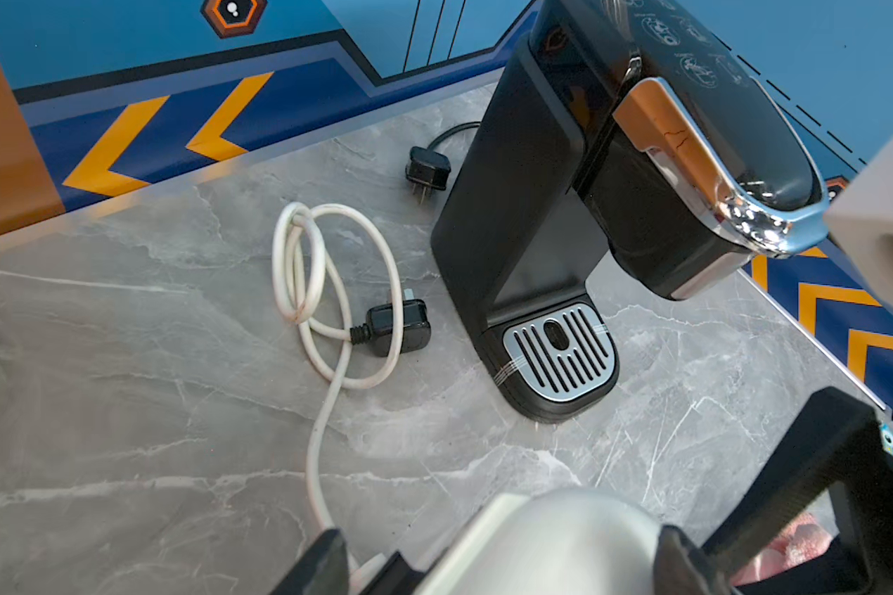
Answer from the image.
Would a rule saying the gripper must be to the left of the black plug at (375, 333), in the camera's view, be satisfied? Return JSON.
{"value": "no"}

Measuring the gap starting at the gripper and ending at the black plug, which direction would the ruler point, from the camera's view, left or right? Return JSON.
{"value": "left"}

